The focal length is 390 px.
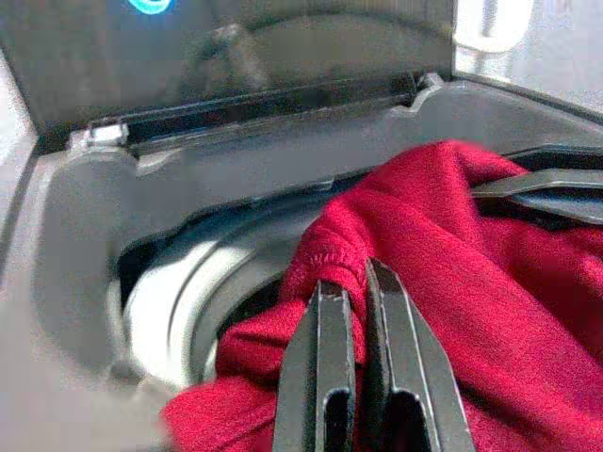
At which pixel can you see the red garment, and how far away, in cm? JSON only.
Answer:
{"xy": [451, 283], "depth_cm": 10.8}

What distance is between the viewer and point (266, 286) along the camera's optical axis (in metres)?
0.467

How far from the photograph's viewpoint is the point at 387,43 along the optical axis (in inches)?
16.20

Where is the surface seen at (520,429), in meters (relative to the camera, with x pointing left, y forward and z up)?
(-0.048, 0.084, -0.045)

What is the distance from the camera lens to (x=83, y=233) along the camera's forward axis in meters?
0.273

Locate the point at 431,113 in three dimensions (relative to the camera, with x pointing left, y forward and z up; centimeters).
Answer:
(-13.9, 42.0, 12.3)

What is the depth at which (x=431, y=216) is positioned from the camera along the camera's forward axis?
0.424ft

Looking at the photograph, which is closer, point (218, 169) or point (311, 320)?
point (311, 320)

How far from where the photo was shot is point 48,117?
313mm

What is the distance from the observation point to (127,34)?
0.317 meters

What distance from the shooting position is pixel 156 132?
0.346m

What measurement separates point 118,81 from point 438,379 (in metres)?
0.352

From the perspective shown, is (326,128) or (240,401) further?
(326,128)

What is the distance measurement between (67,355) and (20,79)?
0.809ft

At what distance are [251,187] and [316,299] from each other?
32.7cm

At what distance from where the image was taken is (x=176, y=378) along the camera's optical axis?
301 mm

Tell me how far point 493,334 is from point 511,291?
15 mm

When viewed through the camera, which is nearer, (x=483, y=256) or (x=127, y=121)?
(x=483, y=256)
